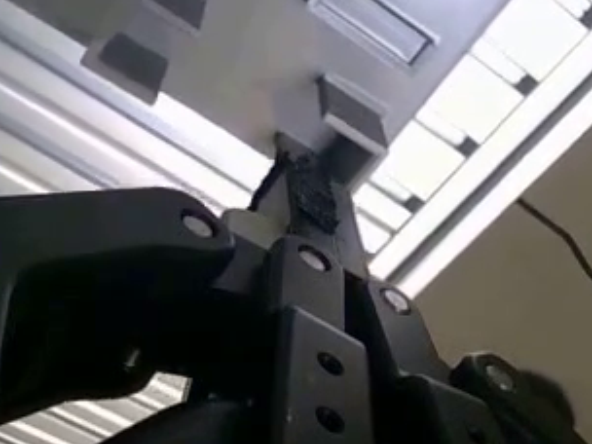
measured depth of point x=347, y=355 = 96 mm
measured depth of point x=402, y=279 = 416 mm
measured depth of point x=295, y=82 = 346 mm
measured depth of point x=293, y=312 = 98 mm
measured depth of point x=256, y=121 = 357 mm
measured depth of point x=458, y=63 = 349 mm
